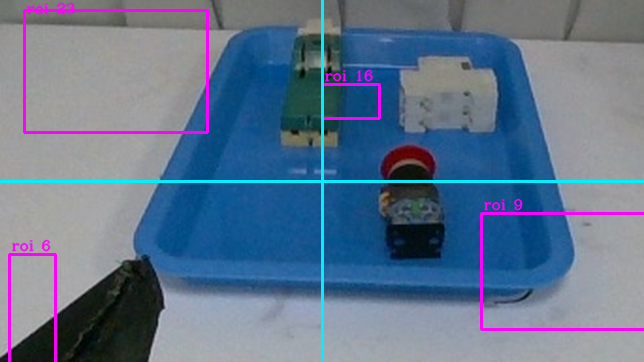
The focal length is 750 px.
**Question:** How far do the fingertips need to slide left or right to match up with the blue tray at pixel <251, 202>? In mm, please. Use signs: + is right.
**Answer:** -102

